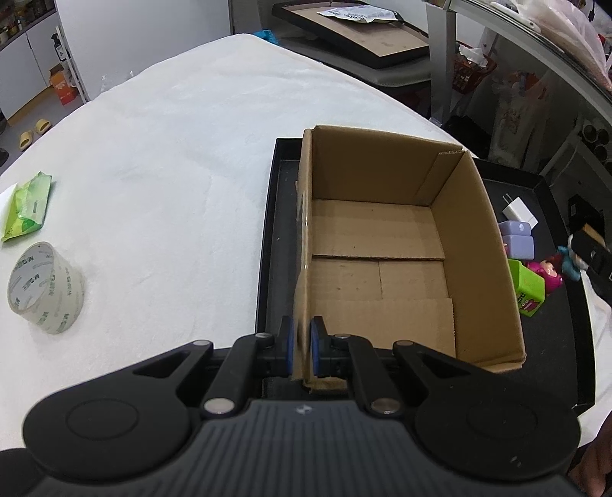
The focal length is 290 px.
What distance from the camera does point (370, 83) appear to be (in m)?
0.49

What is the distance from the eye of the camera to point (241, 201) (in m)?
0.30

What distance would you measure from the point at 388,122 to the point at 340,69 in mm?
253

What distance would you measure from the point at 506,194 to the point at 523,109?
36.5 cm

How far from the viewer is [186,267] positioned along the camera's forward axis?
260mm

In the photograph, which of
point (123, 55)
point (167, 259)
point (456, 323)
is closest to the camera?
point (456, 323)

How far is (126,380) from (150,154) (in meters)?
0.36

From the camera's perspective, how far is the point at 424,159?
230 millimetres

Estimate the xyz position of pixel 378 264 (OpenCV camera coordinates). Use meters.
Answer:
(0.069, 0.009, 0.252)

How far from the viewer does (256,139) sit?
1.143 ft

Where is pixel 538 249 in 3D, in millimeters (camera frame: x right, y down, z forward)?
(323, -8, 291)

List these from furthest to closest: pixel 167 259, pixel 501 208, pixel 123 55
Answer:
pixel 123 55 > pixel 501 208 > pixel 167 259

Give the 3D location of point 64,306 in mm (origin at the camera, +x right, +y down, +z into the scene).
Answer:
(-239, 52, 207)

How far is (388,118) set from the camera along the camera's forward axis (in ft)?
1.25

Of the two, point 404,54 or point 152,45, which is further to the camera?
point 152,45

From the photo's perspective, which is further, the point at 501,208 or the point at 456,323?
the point at 501,208

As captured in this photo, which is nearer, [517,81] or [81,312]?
[81,312]

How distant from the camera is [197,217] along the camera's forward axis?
0.944 feet

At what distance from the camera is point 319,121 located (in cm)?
37.1

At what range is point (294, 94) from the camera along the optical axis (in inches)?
15.97

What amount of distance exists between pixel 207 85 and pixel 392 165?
1.248 ft

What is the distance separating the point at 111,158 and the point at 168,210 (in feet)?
0.56

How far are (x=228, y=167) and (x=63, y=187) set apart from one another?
277 mm
